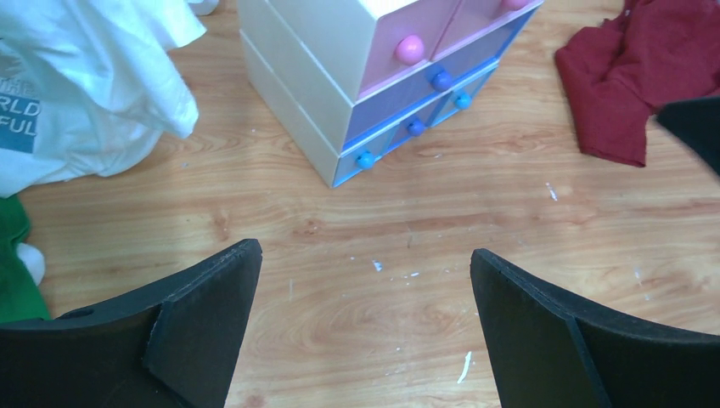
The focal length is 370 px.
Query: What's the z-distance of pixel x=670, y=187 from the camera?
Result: 51.1 cm
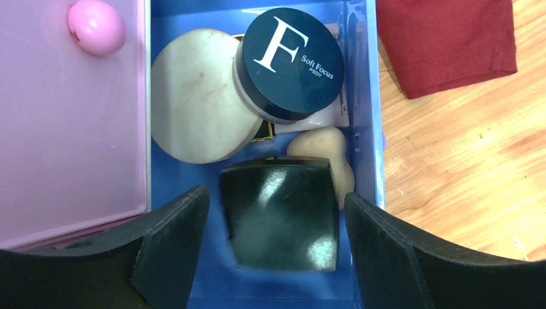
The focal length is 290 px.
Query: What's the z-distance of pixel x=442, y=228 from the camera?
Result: 26.6 cm
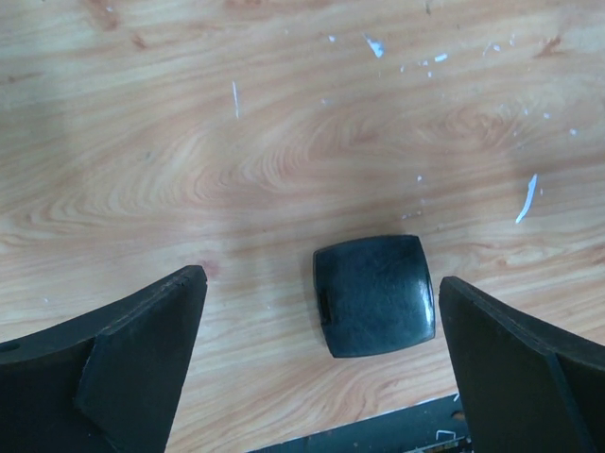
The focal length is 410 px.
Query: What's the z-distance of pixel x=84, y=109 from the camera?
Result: 24.8 cm
